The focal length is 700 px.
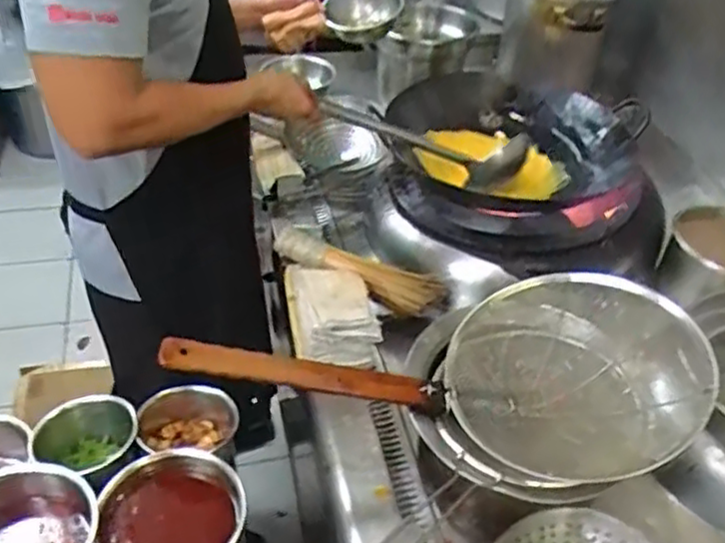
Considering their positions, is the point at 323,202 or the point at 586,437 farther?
the point at 323,202

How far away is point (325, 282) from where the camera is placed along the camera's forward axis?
986 mm

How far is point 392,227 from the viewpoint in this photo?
3.918 feet

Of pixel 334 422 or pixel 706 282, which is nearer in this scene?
pixel 334 422

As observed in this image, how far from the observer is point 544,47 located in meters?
1.436

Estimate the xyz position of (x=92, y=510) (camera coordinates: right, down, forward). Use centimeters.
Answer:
(-28.2, 25.0, 73.5)

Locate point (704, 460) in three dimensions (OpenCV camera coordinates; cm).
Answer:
(43.4, 24.0, 89.2)

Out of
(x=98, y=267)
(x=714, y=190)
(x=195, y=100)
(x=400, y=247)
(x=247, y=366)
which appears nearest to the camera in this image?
(x=247, y=366)

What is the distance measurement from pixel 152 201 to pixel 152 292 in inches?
9.83

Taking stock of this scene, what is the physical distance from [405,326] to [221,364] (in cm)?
41.1

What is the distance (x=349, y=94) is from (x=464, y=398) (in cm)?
91.8

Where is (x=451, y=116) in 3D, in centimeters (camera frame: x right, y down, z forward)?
(15.6, -27.2, 123.1)

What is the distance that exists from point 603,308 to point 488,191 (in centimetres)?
33.8

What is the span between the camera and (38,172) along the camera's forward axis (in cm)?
235.2

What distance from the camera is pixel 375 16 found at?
123.0 cm

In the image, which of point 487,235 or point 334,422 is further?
point 487,235

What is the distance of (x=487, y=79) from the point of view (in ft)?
4.004

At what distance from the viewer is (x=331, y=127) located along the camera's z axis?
1.410 m

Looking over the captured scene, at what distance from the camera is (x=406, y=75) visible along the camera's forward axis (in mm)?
1441

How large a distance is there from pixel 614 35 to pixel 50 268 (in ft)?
5.549

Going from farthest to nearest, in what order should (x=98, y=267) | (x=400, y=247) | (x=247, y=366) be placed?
(x=400, y=247)
(x=98, y=267)
(x=247, y=366)

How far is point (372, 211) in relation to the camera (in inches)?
49.01

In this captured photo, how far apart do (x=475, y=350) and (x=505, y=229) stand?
0.306 metres
